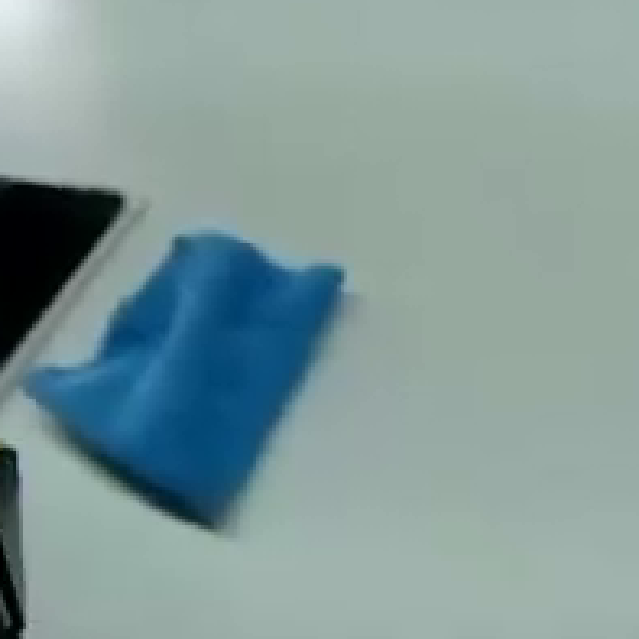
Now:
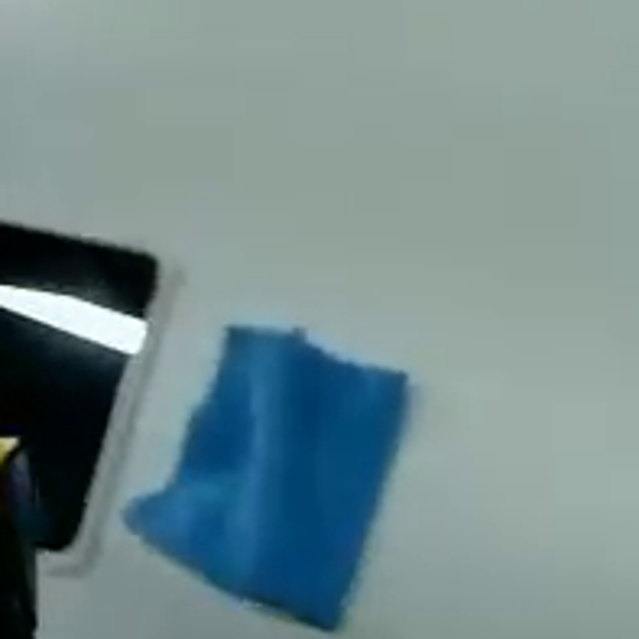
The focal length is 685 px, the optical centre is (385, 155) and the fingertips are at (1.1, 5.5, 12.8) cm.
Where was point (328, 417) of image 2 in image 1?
[256, 304]
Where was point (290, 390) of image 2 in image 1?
[222, 280]
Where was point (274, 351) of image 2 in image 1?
[216, 243]
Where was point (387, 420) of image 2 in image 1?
[317, 312]
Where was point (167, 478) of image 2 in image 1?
[81, 356]
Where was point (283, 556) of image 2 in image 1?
[179, 428]
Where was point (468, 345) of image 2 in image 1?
[410, 262]
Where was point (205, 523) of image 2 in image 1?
[105, 389]
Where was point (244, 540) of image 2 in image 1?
[141, 407]
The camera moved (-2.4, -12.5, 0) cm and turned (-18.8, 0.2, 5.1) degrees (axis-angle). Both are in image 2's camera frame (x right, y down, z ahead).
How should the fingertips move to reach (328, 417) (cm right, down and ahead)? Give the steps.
Match in image 1: (256, 304)
Lens distortion: noticeable, but triangulation still works here
Corrected for the turn = (256, 304) rotated by (18.8, -0.2, -5.1) degrees = (260, 88)
Parallax in y = 88 - 417 = -329 px
Pixels from centre = 88 - 155 = -67 px
Depth = (focal length * move down - pixels from centre * move ahead) / parallax = (685 * (-12.5) - (-67) * 0) / (-329) = (-8562.5 - 0) / (-329) = -8562.5 / (-329) = 26.0 cm
Right of the camera ≈ -2.3 cm
Down from the camera ≈ 10.5 cm
From the fingertips = (right, down, depth) - fingertips = (-2.3, 10.5, 26.0) - (1.1, 5.5, 12.8) = (-3.4, 5.0, 13.2) cm
Would closing now pinch that exact spot? no
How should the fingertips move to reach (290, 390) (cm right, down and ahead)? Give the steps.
Match in image 1: (222, 280)
Lens distortion: small
Corrected for the turn = (222, 280) rotated by (18.8, -0.2, -5.1) degrees = (223, 68)
Parallax in y = 68 - 390 = -322 px
Pixels from centre = 68 - 155 = -87 px
Depth = (focal length * move down - pixels from centre * move ahead) / parallax = (685 * (-12.5) - (-87) * 0) / (-322) = (-8562.5 - 0) / (-322) = -8562.5 / (-322) = 26.6 cm
Right of the camera ≈ -3.9 cm
Down from the camera ≈ 9.6 cm
From the fingertips = (right, down, depth) - fingertips = (-3.9, 9.6, 26.6) - (1.1, 5.5, 12.8) = (-5.0, 4.1, 13.8) cm
Would closing now pinch that exact spot? no
